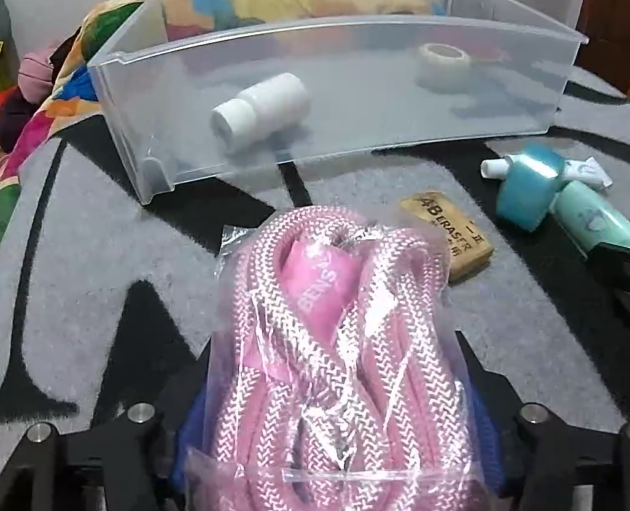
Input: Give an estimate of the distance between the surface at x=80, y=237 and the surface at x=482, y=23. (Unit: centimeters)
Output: 22.0 cm
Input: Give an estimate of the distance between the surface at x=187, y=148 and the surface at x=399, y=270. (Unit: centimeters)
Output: 11.5 cm
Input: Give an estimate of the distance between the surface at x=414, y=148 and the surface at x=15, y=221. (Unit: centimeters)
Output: 23.7 cm
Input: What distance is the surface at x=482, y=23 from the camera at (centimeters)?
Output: 14.0 cm
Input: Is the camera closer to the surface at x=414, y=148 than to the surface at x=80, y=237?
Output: no
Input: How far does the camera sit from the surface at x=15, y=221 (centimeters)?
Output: 17.2 cm
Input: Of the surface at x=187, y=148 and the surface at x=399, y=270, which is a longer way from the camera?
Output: the surface at x=187, y=148
